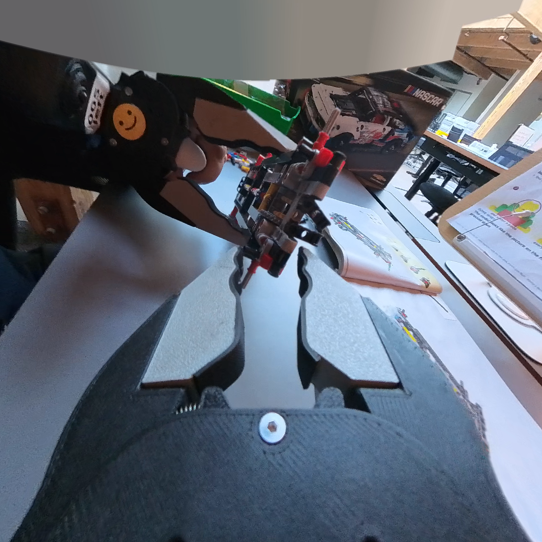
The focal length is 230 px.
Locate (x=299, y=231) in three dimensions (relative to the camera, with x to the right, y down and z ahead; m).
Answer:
(0.017, -0.023, 0.136)

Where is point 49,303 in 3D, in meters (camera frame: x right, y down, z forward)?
(-0.175, 0.026, 0.181)

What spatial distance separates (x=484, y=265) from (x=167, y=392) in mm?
474

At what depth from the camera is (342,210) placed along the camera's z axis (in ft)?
1.595

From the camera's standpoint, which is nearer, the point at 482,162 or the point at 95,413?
the point at 95,413

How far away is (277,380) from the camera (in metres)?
0.197

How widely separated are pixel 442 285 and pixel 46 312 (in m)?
0.535

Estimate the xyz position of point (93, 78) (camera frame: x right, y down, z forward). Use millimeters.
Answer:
(-110, -119, 141)

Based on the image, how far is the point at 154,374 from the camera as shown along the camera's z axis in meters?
0.064

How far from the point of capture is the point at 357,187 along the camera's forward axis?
0.653 m

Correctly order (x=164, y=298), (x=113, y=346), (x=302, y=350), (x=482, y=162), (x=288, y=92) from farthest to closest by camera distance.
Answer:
(x=482, y=162) → (x=288, y=92) → (x=164, y=298) → (x=113, y=346) → (x=302, y=350)

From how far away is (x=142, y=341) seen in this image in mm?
74

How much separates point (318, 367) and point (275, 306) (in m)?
0.185

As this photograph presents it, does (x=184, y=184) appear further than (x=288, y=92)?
No

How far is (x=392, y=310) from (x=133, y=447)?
32.4 centimetres

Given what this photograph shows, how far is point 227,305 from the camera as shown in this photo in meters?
0.089

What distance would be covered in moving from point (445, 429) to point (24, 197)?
133.0 cm

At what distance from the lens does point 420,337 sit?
28.7 centimetres

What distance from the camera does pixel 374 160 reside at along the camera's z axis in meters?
0.706

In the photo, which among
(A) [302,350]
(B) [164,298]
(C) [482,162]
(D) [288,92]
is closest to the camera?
(A) [302,350]

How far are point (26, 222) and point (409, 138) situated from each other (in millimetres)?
1528

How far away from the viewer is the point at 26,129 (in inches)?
10.28

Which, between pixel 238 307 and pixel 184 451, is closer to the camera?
pixel 184 451
